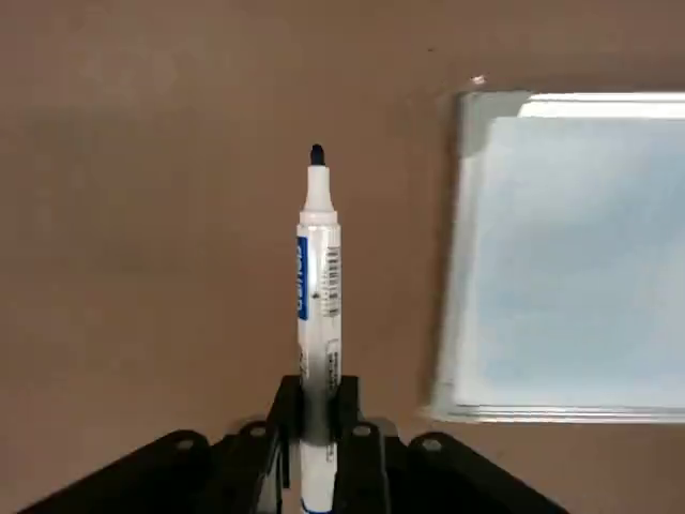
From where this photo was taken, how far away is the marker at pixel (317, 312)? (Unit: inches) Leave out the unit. 5.2
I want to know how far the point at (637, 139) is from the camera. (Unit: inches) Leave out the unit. 11.8
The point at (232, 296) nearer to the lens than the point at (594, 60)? nope
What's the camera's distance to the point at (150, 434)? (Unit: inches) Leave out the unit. 17.1
